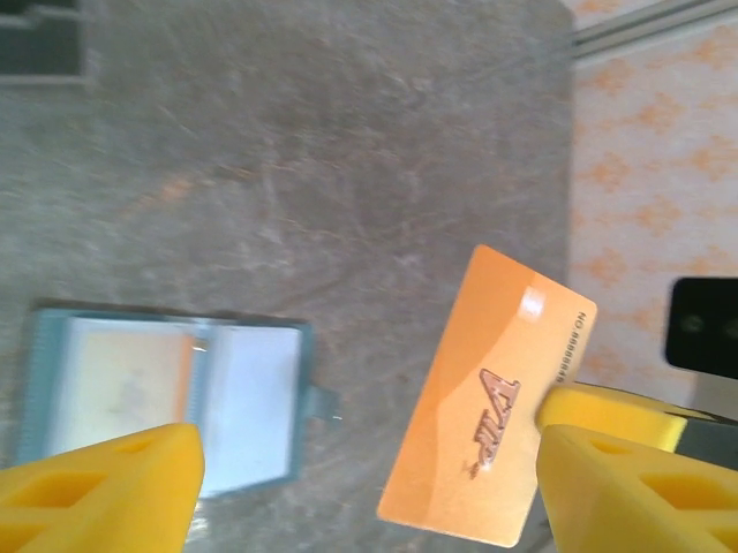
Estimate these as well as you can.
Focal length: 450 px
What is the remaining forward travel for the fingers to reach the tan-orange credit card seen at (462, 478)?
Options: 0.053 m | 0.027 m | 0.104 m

0.027 m

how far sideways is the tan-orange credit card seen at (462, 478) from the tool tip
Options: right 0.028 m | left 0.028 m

right 0.028 m

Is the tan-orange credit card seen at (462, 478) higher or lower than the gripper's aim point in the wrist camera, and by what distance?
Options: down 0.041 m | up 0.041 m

down 0.041 m

